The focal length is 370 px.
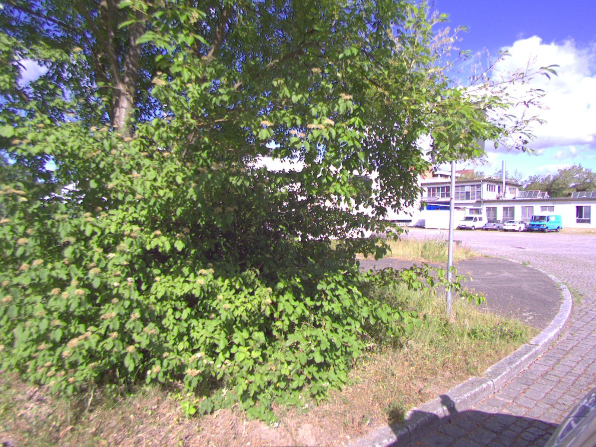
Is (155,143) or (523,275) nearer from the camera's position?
(155,143)

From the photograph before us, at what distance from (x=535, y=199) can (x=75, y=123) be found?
59.1m

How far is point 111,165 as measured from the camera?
2.71 metres

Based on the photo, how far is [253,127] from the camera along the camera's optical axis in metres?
1.99

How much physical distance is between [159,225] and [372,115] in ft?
6.02

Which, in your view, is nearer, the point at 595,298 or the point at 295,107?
the point at 295,107

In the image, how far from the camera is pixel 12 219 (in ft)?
7.05

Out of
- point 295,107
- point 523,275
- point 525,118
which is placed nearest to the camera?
point 295,107

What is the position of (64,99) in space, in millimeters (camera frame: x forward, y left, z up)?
(3231, 2069, 1059)

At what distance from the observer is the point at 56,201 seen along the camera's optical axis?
8.51 feet

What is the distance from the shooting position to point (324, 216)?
15.0 ft

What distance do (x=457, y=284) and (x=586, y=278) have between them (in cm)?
435

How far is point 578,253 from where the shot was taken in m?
17.6

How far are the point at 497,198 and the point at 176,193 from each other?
60.1m

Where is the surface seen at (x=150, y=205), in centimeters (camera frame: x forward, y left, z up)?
(226, 91, 11)

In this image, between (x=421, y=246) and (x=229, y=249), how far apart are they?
10.7 metres

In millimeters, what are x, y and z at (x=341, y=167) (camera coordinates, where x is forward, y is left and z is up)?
(2506, -291, 368)

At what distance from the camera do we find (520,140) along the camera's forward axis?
284 centimetres

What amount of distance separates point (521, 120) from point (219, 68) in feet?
8.01

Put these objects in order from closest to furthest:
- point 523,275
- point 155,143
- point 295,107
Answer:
point 295,107 < point 155,143 < point 523,275

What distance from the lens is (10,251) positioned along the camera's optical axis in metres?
2.25

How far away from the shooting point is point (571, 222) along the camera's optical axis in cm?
4771
